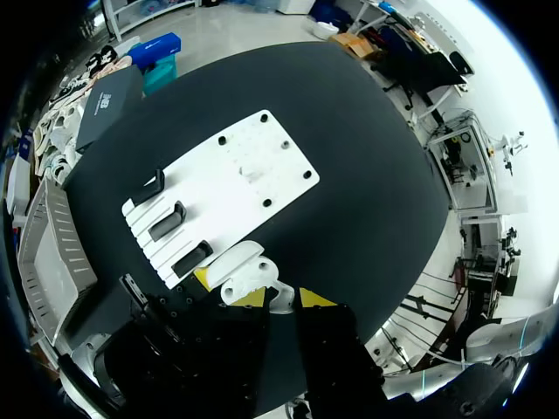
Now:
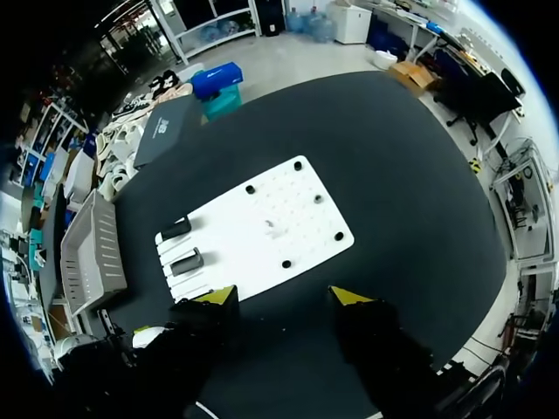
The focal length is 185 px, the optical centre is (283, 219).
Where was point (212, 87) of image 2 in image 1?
[151, 58]
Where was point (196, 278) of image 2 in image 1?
[178, 237]
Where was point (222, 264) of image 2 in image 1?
[202, 217]
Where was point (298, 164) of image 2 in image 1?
[264, 116]
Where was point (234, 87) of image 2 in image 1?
[171, 57]
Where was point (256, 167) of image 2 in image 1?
[222, 122]
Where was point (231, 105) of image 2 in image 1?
[168, 76]
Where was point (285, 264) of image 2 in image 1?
[265, 203]
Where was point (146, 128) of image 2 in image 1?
[86, 107]
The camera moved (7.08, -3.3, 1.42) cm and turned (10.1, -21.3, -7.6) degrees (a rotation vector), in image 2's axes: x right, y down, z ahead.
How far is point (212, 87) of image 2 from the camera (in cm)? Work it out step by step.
Match in image 1: (151, 58)
Lens distortion: too large to triangulate
Depth by eye ≈ 90.0 cm
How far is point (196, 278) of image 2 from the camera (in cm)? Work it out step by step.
Match in image 1: (178, 237)
Lens distortion: too large to triangulate
Depth by eye ≈ 25.4 cm
